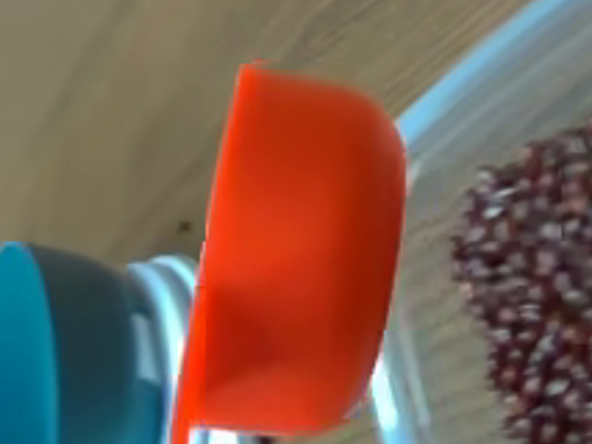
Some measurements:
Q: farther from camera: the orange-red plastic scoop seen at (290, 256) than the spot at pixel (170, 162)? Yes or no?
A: No.
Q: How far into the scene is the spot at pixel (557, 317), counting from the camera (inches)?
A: 9.6 in, roughly.
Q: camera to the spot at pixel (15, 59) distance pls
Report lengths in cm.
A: About 68.9 cm.
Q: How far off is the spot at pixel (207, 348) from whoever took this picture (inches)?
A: Somewhere near 5.1 in.
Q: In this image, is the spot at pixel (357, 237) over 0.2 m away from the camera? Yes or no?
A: No.
